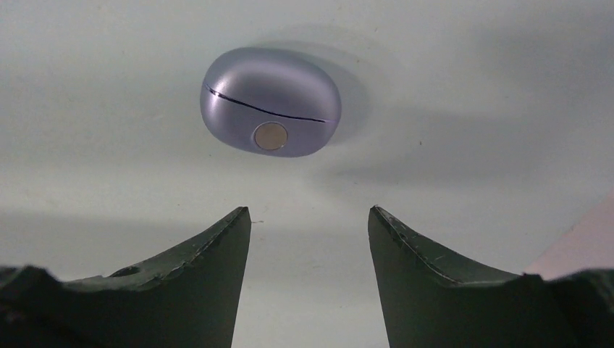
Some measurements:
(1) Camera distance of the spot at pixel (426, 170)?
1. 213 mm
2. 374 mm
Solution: 1
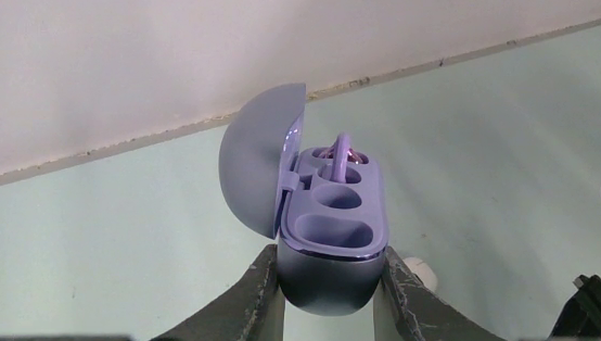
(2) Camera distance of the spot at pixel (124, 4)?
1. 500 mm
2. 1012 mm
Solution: 1
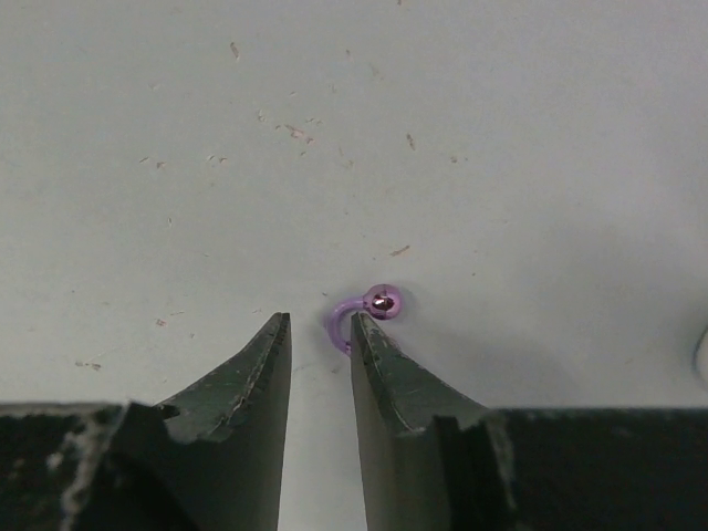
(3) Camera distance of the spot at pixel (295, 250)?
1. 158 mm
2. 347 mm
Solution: 1
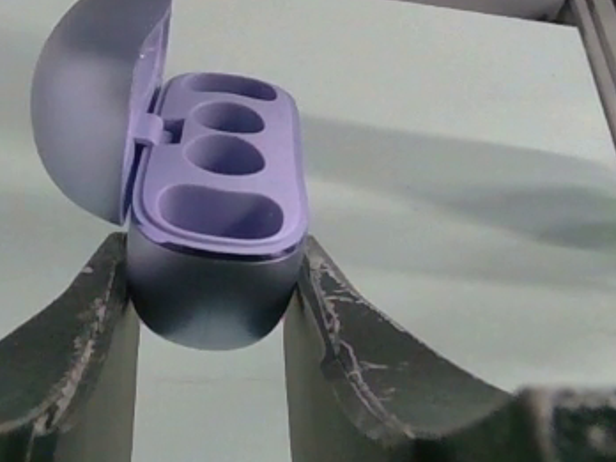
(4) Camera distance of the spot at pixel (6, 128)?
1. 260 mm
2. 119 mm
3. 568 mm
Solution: 3
